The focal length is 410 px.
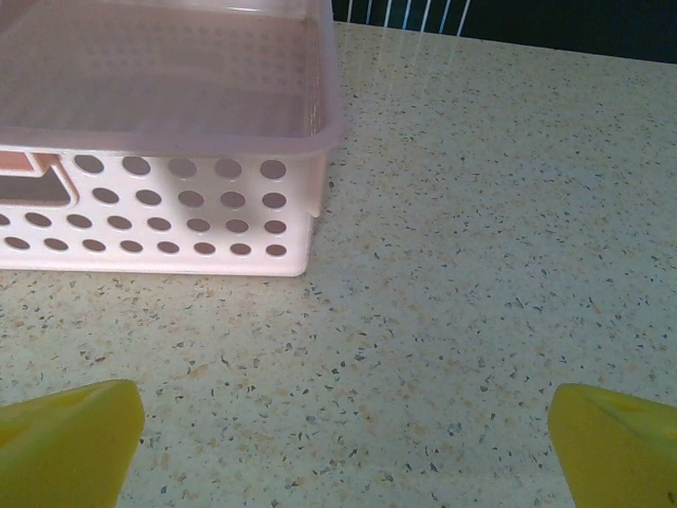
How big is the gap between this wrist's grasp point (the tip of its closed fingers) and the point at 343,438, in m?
0.069

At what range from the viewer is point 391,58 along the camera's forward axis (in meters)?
0.361

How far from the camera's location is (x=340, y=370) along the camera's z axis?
170 millimetres

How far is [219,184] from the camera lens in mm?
139

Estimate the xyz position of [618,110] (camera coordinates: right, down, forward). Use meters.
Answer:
(0.236, -0.120, 0.343)

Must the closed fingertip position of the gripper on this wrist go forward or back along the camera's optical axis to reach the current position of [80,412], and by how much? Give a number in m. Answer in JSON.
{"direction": "back", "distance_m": 0.019}

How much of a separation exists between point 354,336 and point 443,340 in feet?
0.132

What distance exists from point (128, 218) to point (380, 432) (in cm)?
12.3

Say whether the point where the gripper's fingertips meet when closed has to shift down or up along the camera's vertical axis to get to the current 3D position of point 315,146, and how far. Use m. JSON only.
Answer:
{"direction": "up", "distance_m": 0.067}

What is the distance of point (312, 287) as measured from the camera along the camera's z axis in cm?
19.5

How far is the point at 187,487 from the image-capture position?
5.41 inches

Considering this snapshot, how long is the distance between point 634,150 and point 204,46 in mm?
342

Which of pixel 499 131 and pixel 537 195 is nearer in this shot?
pixel 537 195

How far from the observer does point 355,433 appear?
0.507 feet

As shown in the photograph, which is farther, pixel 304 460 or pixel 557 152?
pixel 557 152

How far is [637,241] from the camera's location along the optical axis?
0.240 m

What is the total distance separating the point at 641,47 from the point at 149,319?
0.511 metres

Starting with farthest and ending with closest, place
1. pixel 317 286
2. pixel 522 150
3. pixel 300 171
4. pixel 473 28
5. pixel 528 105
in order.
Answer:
pixel 473 28
pixel 528 105
pixel 522 150
pixel 317 286
pixel 300 171

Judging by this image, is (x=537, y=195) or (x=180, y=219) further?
(x=537, y=195)

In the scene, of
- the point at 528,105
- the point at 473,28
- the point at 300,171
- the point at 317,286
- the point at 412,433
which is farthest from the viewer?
the point at 473,28

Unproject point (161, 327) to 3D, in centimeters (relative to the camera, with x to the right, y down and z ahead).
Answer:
(-7.5, 3.1, 17.4)

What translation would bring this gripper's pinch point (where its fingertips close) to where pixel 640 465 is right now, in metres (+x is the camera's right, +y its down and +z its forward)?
(0.048, 0.000, -0.026)

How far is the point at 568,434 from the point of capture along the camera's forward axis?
8.6cm

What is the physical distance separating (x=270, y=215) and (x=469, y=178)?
0.157 metres

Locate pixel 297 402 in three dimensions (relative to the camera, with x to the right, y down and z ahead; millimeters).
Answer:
(-16, 58, 160)

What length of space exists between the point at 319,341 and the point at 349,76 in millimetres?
238

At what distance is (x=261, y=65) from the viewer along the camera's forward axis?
0.323 meters
